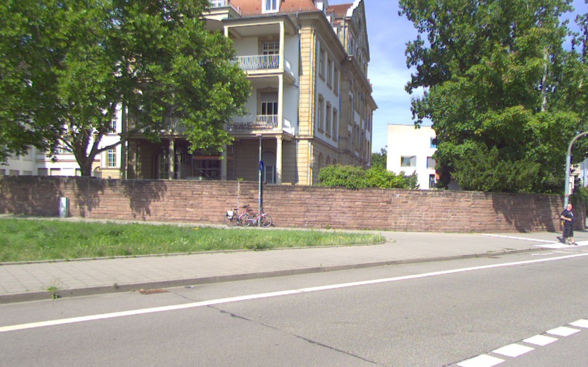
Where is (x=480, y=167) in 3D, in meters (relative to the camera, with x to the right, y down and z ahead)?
(10.38, -0.84, 26.63)

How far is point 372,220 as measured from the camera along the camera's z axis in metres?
25.4

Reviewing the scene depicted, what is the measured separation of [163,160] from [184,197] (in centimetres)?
1327

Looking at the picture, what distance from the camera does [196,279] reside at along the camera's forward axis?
934 cm

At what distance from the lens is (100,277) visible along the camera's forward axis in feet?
29.2

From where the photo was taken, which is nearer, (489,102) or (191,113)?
(191,113)

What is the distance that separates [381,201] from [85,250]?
17.0m

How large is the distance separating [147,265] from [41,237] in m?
6.75

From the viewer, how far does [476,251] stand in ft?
53.5

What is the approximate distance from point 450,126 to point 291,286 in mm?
24172

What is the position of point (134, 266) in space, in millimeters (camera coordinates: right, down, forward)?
(-3422, 1718, 10280)

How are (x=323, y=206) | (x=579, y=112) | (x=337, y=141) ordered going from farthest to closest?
(x=337, y=141) → (x=579, y=112) → (x=323, y=206)

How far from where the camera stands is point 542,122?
998 inches

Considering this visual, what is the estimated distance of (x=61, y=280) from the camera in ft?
27.9

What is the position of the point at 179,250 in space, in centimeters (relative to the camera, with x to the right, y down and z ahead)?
(-299, 168, 1246)

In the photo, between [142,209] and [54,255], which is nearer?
[54,255]

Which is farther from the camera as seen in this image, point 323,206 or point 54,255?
point 323,206

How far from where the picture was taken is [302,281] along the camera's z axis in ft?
32.2

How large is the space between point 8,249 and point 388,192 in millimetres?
18503

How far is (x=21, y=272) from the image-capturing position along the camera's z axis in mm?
9093

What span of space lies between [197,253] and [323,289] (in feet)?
15.9

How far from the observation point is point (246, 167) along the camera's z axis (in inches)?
1532

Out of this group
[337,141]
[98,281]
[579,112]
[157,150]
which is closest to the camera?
[98,281]
